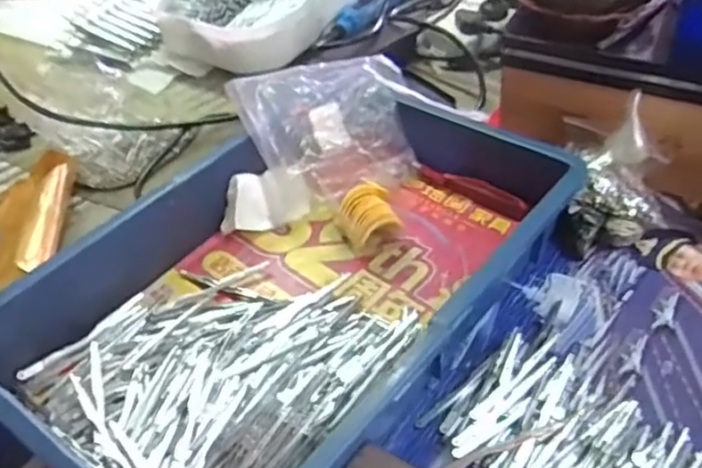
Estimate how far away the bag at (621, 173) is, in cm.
56.3
